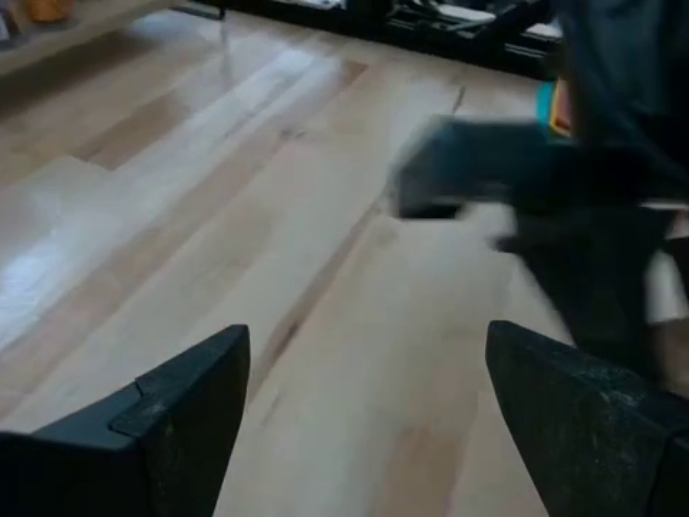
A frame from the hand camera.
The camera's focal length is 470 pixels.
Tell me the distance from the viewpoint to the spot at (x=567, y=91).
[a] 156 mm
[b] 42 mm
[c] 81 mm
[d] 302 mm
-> a
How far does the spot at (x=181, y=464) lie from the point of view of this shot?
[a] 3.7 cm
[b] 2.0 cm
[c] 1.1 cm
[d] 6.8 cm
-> d
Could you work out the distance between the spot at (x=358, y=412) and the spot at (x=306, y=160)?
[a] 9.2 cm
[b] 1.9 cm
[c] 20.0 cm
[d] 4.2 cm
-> c
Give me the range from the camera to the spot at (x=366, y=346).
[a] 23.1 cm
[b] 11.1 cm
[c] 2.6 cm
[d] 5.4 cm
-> a
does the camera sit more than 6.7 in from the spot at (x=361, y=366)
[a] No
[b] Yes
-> b
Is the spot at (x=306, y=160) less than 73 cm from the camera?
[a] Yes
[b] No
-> a
